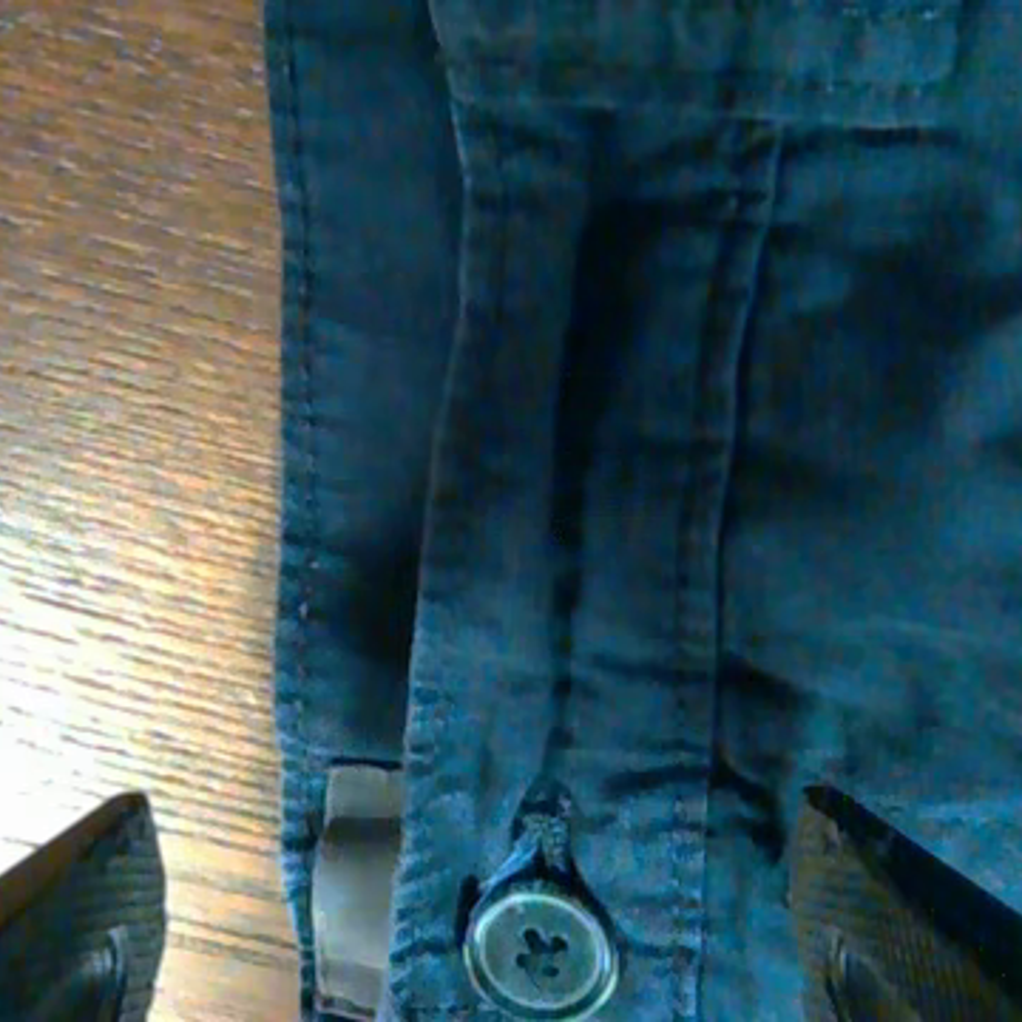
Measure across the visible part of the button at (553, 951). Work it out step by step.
Real size ≈ 1.8 cm
Edges: (464, 951), (614, 951)
Size in pixels = 614 - 464 = 150 px
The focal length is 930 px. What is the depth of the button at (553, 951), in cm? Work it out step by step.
Distance from the camera = focal length * real size / size in pixels = 930 * 1.8 / 150 = 11.2 cm
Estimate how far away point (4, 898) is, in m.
0.070
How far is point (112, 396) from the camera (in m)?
0.107
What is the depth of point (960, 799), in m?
0.109
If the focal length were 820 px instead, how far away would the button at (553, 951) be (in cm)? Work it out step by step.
Distance from the camera = focal length * real size / size in pixels = 820 * 1.8 / 150 = 9.8 cm
